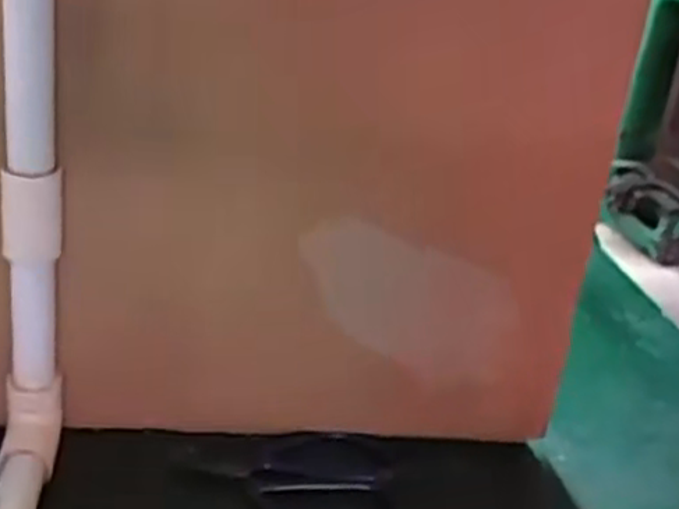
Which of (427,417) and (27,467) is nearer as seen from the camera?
(27,467)

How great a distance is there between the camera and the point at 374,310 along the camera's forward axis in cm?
47.2

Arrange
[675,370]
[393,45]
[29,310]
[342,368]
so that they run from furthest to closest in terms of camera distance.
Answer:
[675,370]
[342,368]
[29,310]
[393,45]

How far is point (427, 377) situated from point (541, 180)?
4.74 inches

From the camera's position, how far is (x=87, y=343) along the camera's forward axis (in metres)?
0.456

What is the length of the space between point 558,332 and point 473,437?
75mm

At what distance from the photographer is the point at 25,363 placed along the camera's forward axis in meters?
0.443

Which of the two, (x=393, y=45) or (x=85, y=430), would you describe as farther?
(x=85, y=430)

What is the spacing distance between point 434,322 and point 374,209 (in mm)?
80

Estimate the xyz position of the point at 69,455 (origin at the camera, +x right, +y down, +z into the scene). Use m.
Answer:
(-0.140, 0.104, 0.481)

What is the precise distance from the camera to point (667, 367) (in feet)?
1.989

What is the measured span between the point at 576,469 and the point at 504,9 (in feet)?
0.889

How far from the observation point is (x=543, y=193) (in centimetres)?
46.0

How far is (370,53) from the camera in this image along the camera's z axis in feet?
1.109

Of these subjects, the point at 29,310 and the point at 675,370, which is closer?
the point at 29,310

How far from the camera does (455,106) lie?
15.48 inches

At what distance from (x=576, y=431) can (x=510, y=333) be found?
3.32 inches

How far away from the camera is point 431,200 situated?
439 millimetres

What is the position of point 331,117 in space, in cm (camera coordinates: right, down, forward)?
(-0.3, -5.5, 37.5)

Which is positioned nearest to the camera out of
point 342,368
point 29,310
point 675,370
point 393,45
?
point 393,45

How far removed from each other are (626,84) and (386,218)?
12.8 cm

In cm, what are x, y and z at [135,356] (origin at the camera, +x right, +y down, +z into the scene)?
(-10.2, 5.1, 46.4)

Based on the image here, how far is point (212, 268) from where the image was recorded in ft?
1.469
